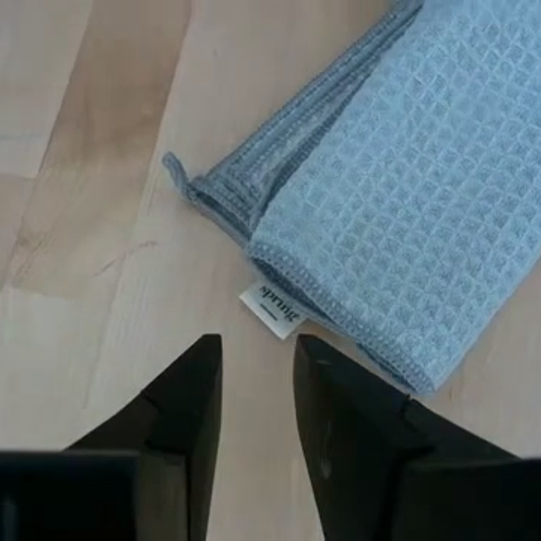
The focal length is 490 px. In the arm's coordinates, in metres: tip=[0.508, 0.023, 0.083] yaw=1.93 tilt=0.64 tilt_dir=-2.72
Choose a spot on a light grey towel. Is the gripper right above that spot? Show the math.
Light grey towel: at (397, 196)
Where the gripper would land: (252, 384)
Gap right in the picture: about 0.054 m
Gap up in the picture: about 0.066 m
Picture right, in the arm's axes = (cos(yaw), sin(yaw)) = (cos(1.93), sin(1.93)) = (-0.352, 0.936)
Picture up, in the arm's axes = (-sin(yaw), cos(yaw)) = (-0.936, -0.352)
Move = gap right * picture right + gap up * picture up = 0.054 * (-0.352, 0.936) + 0.066 * (-0.936, -0.352) = (-0.081, 0.027) m
New position = tip + move = (0.508, 0.023) + (-0.081, 0.027) = (0.427, 0.050) m
Length of the move = sqrt((-0.081)^2 + 0.027^2) = 0.085 m
Lined up (within 0.02 m)? 0.085 >= 0.02, so no
